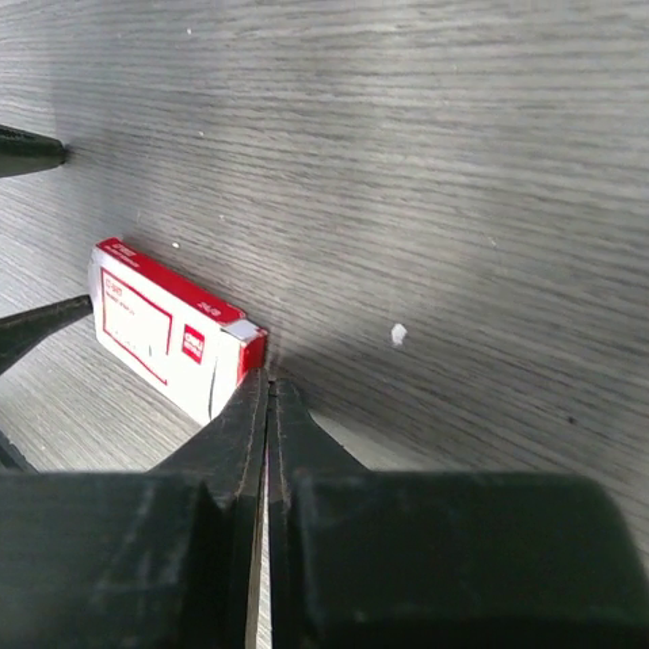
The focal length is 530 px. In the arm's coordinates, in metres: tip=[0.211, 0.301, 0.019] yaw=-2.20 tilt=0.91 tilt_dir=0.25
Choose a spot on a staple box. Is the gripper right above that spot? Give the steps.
Staple box: at (189, 343)
Spot straight below the gripper: (279, 382)
Offset right in the image ~ -0.025 m
Offset up in the image ~ 0.009 m
Image right, in the arm's axes = (cos(yaw), sin(yaw)) = (cos(-2.20), sin(-2.20)) = (-0.589, -0.808)
Image up, in the arm's axes = (-sin(yaw), cos(yaw)) = (0.808, -0.589)
Move = offset right * image right + offset up * image up = -0.025 * (-0.589, -0.808) + 0.009 * (0.808, -0.589) = (0.022, 0.015) m
Target = tip + move = (0.211, 0.301) + (0.022, 0.015) = (0.233, 0.316) m
Length of the move = sqrt(0.022**2 + 0.015**2) = 0.027 m
Lined up (within 0.02 m)? 0.027 >= 0.02, so no
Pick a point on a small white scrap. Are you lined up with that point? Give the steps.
Small white scrap: at (400, 331)
Spot straight below the gripper: (279, 382)
Offset right in the image ~ 0.038 m
Offset up in the image ~ 0.026 m
Image right, in the arm's axes = (cos(yaw), sin(yaw)) = (cos(-2.20), sin(-2.20)) = (-0.589, -0.808)
Image up, in the arm's axes = (-sin(yaw), cos(yaw)) = (0.808, -0.589)
Move = offset right * image right + offset up * image up = 0.038 * (-0.589, -0.808) + 0.026 * (0.808, -0.589) = (-0.001, -0.046) m
Target = tip + move = (0.211, 0.301) + (-0.001, -0.046) = (0.210, 0.255) m
Length of the move = sqrt((-0.001)**2 + (-0.046)**2) = 0.046 m
Lined up (within 0.02 m)? 0.046 >= 0.02, so no
